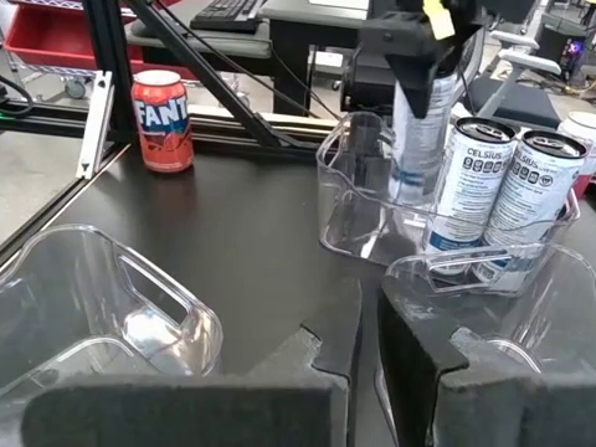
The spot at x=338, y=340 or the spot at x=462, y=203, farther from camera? The spot at x=462, y=203
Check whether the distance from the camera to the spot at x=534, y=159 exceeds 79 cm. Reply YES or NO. NO
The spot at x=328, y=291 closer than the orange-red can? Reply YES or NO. YES
